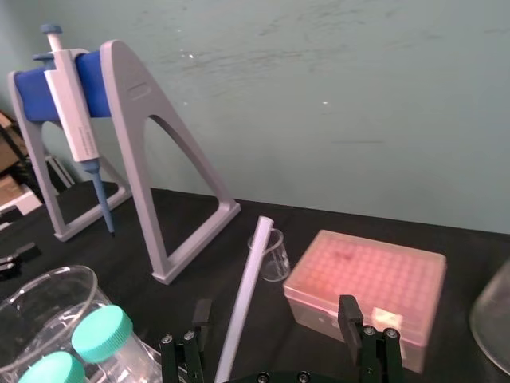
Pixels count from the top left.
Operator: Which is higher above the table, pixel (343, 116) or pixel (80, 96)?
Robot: Pixel (80, 96)
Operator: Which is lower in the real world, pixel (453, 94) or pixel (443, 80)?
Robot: Pixel (453, 94)
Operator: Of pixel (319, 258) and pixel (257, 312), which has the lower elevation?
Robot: Pixel (257, 312)
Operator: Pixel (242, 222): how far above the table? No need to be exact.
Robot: 0 in
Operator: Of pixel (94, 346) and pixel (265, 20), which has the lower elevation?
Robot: Pixel (94, 346)
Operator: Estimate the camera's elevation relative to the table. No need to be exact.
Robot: 11 in
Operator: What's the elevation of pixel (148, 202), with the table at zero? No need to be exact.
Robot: 4 in
